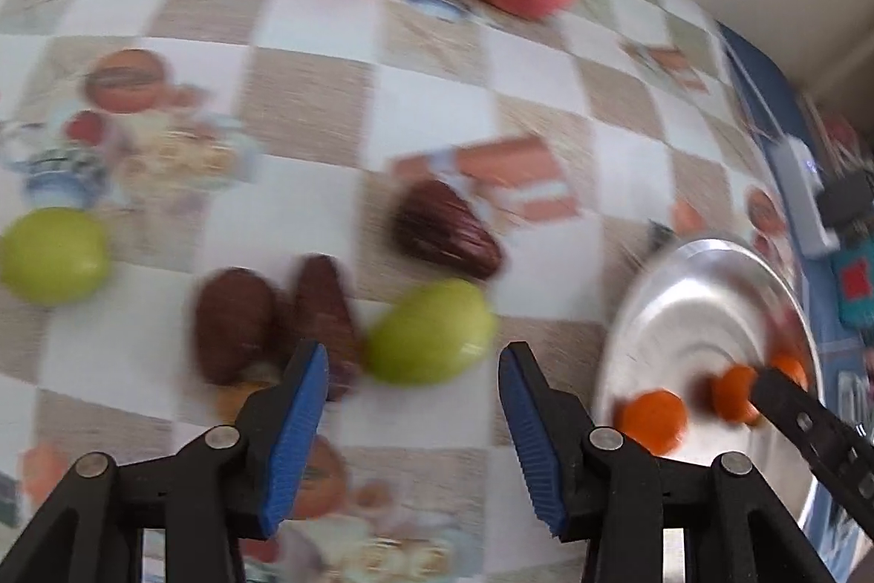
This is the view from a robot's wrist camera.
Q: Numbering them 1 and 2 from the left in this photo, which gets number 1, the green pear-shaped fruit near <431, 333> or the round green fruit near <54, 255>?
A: the round green fruit
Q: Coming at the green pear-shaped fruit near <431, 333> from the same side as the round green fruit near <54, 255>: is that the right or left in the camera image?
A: left
